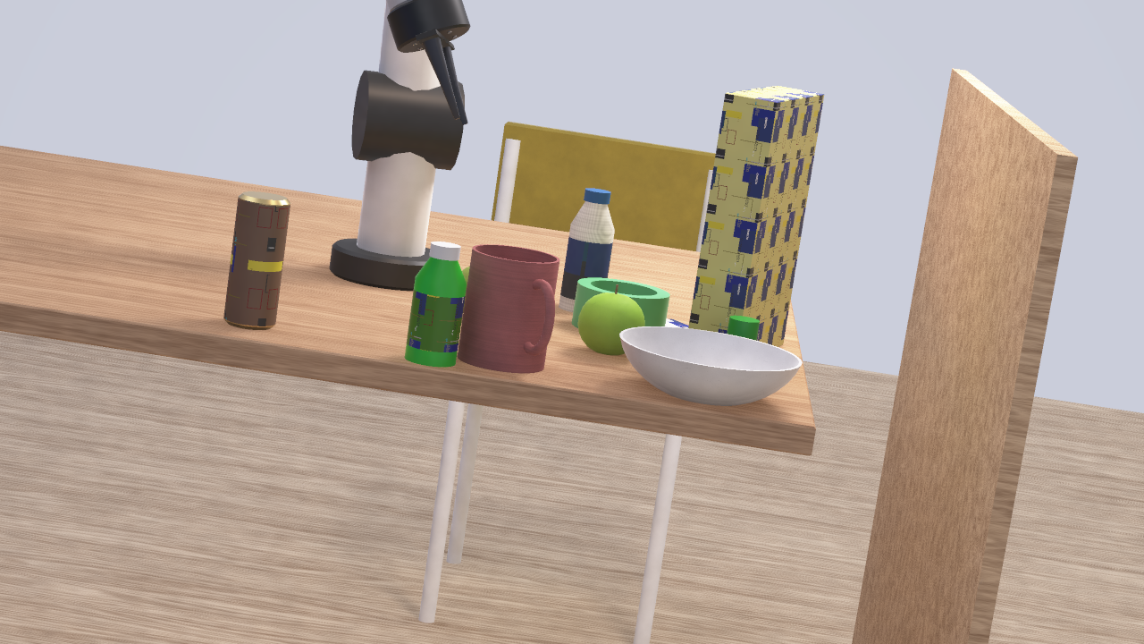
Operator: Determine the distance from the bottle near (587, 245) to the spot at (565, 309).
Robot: Close to 0.08 m.
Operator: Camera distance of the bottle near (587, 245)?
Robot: Approximately 2.83 m.
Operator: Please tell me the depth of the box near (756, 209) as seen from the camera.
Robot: About 2.61 m from the camera.
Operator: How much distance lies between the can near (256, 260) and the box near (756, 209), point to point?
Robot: 0.53 m
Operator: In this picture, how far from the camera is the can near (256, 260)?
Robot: Roughly 2.47 m from the viewpoint.
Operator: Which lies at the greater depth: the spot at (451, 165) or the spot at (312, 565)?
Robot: The spot at (312, 565).
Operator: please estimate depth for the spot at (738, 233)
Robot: 2.62 m from the camera.
